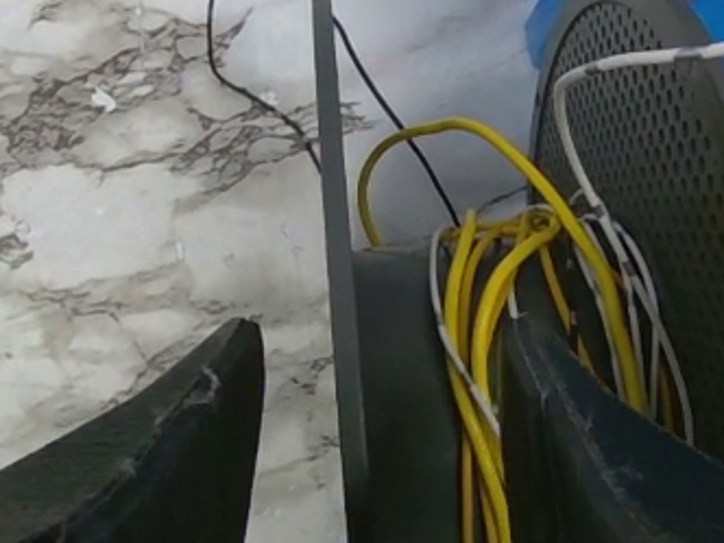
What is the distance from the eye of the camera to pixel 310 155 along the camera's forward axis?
32.1cm

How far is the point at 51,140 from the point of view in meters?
0.324

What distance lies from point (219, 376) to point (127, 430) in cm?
2.3

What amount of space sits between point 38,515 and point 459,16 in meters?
0.279

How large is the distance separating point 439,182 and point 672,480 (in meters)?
0.247

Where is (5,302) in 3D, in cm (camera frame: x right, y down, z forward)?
(-11.7, 1.0, 32.1)

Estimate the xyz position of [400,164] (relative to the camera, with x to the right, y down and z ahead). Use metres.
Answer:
(0.014, -0.037, 0.324)

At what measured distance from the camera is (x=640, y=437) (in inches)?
3.70

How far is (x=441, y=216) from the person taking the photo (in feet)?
1.061

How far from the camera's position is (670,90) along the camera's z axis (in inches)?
6.43

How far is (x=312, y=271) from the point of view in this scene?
0.322m

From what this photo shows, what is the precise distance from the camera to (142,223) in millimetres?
323

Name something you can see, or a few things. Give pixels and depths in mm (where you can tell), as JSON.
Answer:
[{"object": "thin flange", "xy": [328, 188]}, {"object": "perforated flange", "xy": [696, 212], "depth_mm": 161}]

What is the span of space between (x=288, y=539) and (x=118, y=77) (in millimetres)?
165

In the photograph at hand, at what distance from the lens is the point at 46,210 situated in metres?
0.323
